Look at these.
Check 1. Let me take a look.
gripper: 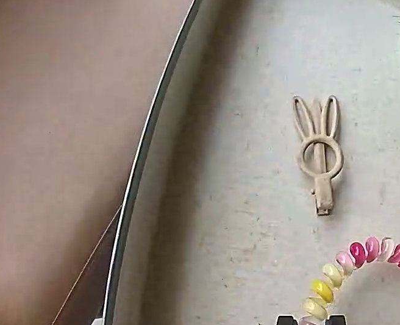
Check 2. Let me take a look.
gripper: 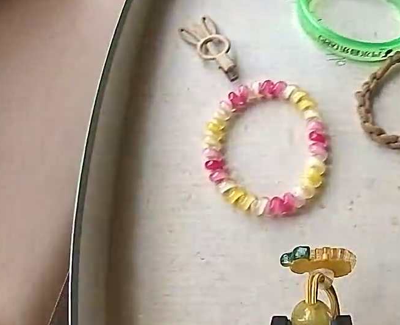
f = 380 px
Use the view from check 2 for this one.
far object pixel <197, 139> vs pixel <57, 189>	pixel <57, 189>
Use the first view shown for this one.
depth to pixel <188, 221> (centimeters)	16.0
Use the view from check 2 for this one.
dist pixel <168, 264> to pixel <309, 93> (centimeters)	11.8
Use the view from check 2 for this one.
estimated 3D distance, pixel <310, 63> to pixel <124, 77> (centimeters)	10.5
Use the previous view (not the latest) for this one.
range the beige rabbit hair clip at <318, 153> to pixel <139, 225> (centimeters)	7.9
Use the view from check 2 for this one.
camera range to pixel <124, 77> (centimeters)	20.7
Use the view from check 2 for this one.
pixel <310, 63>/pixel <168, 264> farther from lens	pixel <310, 63>
